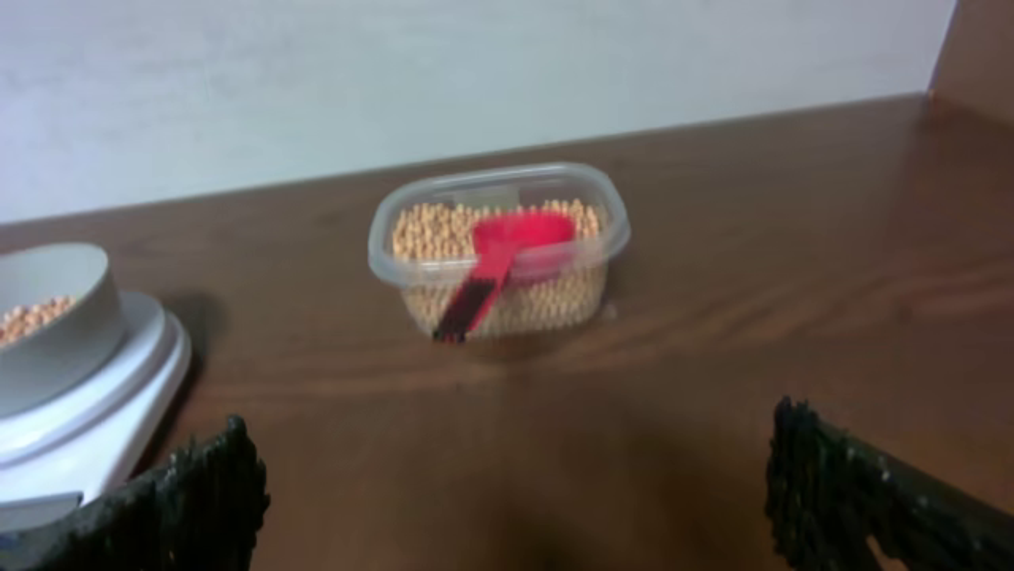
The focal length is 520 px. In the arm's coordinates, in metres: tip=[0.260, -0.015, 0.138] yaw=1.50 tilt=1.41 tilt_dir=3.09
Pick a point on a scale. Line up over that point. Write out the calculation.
Scale: at (75, 438)
Going straight down, the gripper lands: below the picture
Offset right in the picture ≈ -0.249 m
Offset up in the picture ≈ 0.122 m
Picture right, in the arm's axes = (cos(yaw), sin(yaw)) = (cos(1.50), sin(1.50)) = (0.071, 0.997)
Picture up, in the arm's axes = (-sin(yaw), cos(yaw)) = (-0.997, 0.071)
Move = offset right × picture right + offset up × picture up = -0.249 × (0.071, 0.997) + 0.122 × (-0.997, 0.071) = (-0.139, -0.240) m
Target = tip + move = (0.260, -0.015) + (-0.139, -0.240) = (0.121, -0.255) m
Length of the move = √((-0.139)² + (-0.240)²) = 0.277 m
Lined up already (within 0.02 m)? 0.277 ≥ 0.02, so no
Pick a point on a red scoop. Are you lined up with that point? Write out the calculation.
Red scoop: at (526, 229)
Going straight down, the gripper lands: below the picture
Offset right in the picture ≈ 0.004 m
Offset up in the picture ≈ 0.244 m
Picture right, in the arm's axes = (cos(yaw), sin(yaw)) = (cos(1.50), sin(1.50)) = (0.071, 0.997)
Picture up, in the arm's axes = (-sin(yaw), cos(yaw)) = (-0.997, 0.071)
Move = offset right × picture right + offset up × picture up = 0.004 × (0.071, 0.997) + 0.244 × (-0.997, 0.071) = (-0.243, 0.021) m
Target = tip + move = (0.260, -0.015) + (-0.243, 0.021) = (0.017, 0.006) m
Length of the move = √((-0.243)² + 0.021²) = 0.244 m
Lined up (within 0.02 m)? 0.244 ≥ 0.02, so no
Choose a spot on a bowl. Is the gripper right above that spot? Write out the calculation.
Bowl: at (48, 362)
Going straight down, the gripper lands: below the picture
Offset right in the picture ≈ -0.249 m
Offset up in the picture ≈ 0.137 m
Picture right, in the arm's axes = (cos(yaw), sin(yaw)) = (cos(1.50), sin(1.50)) = (0.071, 0.997)
Picture up, in the arm's axes = (-sin(yaw), cos(yaw)) = (-0.997, 0.071)
Move = offset right × picture right + offset up × picture up = -0.249 × (0.071, 0.997) + 0.137 × (-0.997, 0.071) = (-0.154, -0.239) m
Target = tip + move = (0.260, -0.015) + (-0.154, -0.239) = (0.106, -0.254) m
Length of the move = √((-0.154)² + (-0.239)²) = 0.284 m
Lined up (within 0.02 m)? 0.284 ≥ 0.02, so no
